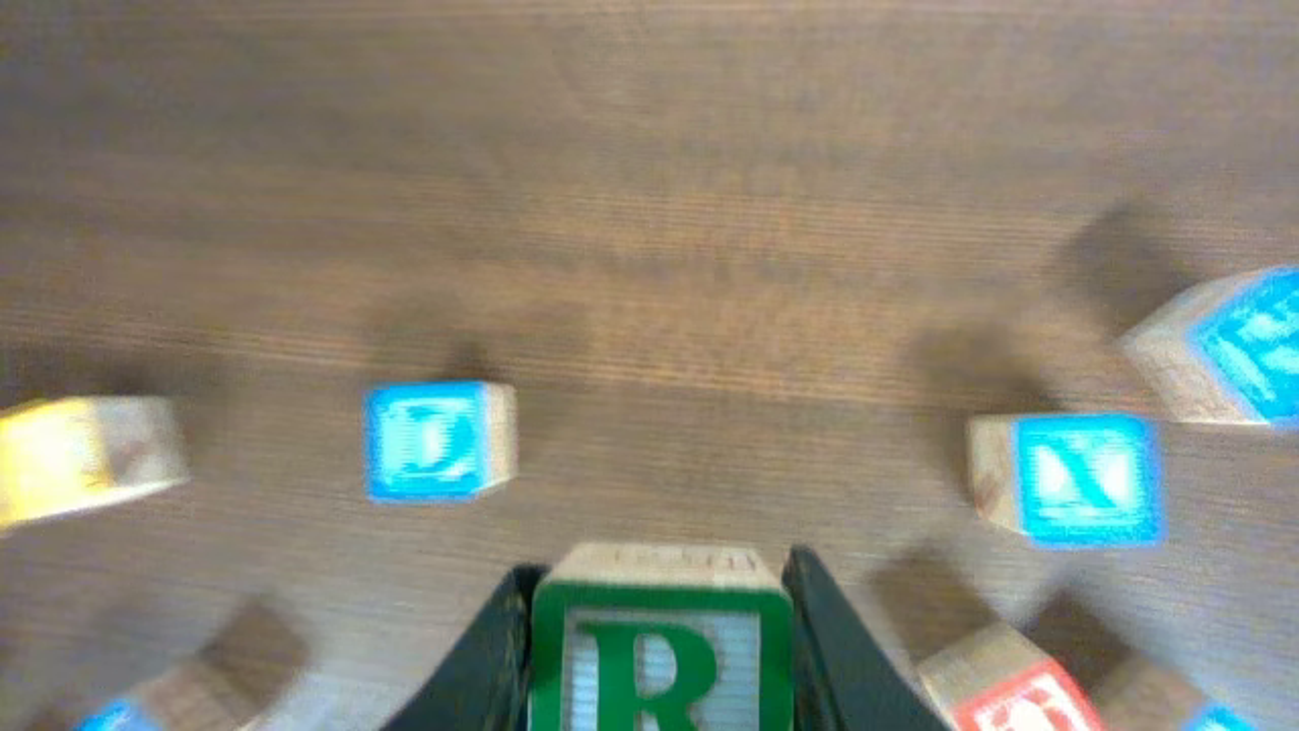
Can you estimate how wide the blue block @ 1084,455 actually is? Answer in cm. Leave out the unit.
3
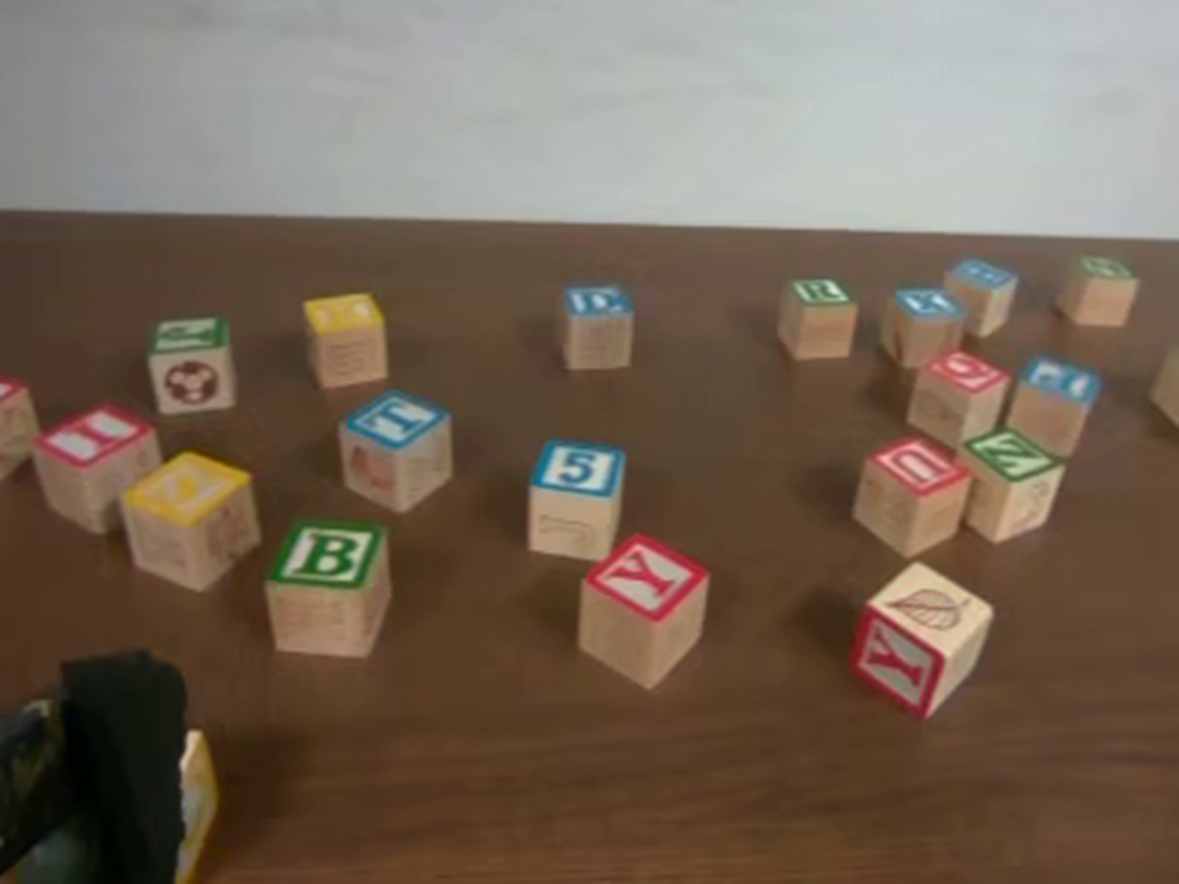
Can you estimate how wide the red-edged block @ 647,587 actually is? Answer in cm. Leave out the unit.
4
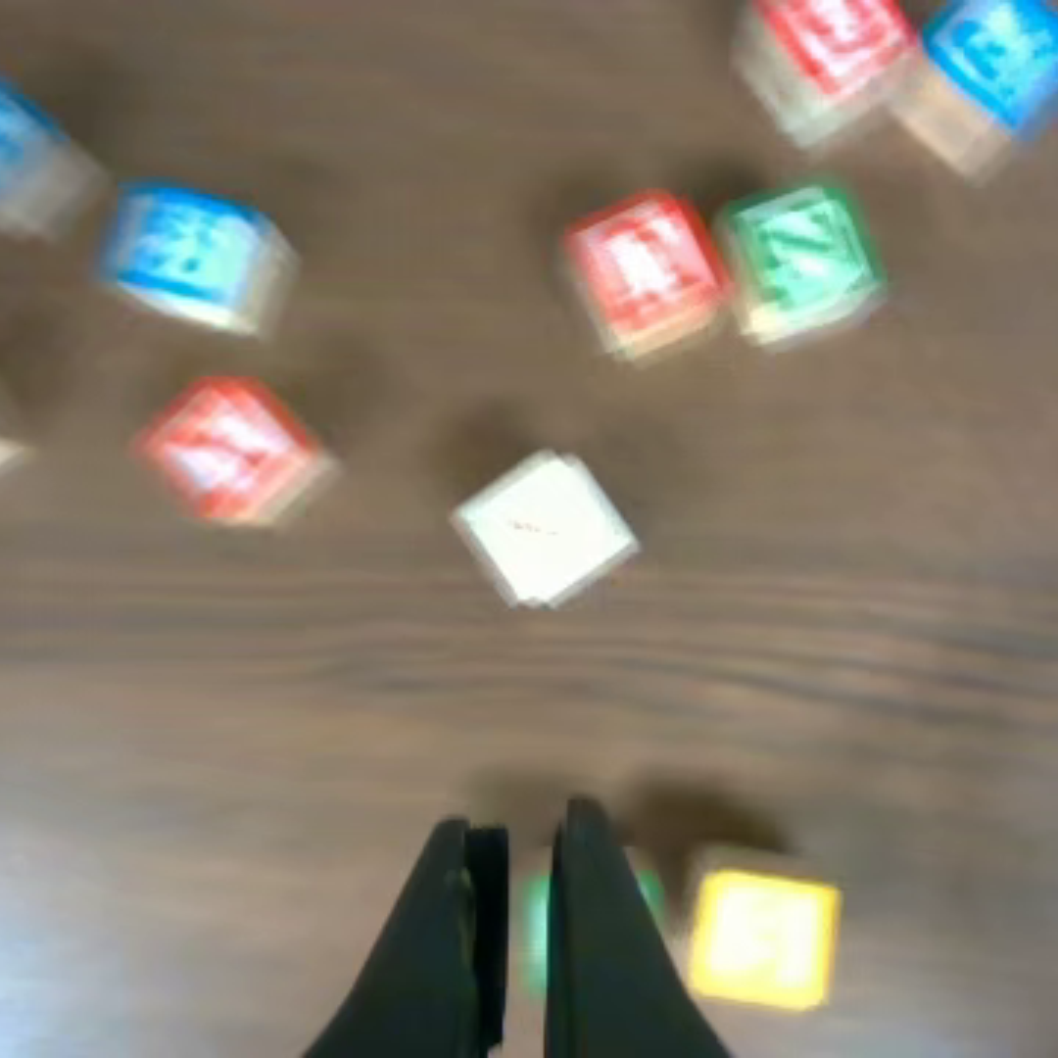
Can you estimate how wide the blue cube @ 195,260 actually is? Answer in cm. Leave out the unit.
4
